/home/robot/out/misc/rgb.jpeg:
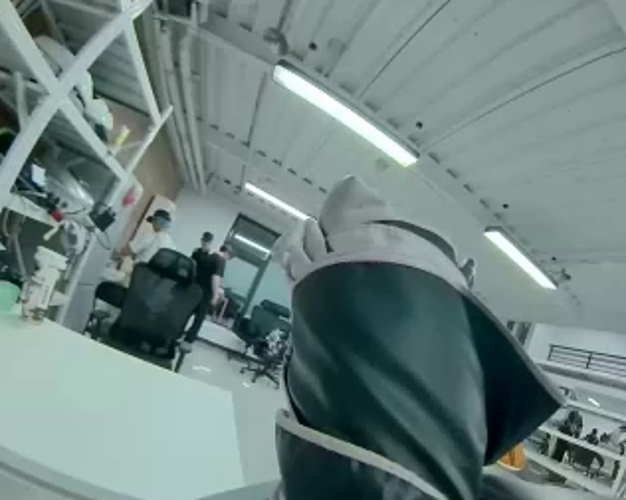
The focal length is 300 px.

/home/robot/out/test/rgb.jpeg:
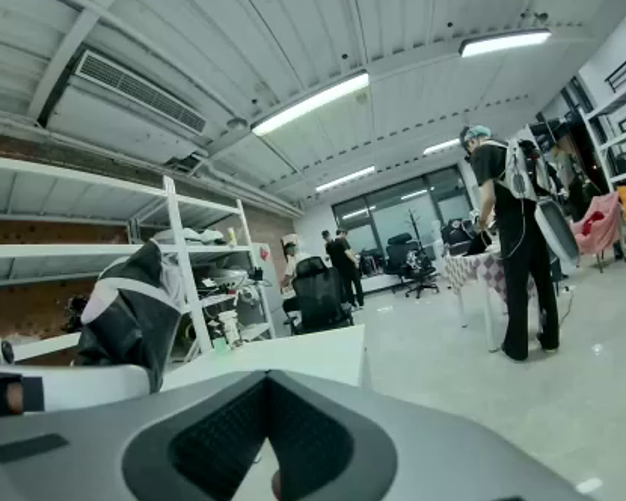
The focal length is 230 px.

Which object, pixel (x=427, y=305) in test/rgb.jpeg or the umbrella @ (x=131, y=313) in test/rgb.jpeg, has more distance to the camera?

Pixel (x=427, y=305) in test/rgb.jpeg.

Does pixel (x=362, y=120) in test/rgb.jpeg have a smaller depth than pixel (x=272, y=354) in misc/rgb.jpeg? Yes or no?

Yes.

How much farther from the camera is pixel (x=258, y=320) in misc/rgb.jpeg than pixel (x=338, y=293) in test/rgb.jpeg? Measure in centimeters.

240 cm.

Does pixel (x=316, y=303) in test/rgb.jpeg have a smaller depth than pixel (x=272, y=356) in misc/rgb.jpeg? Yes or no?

Yes.

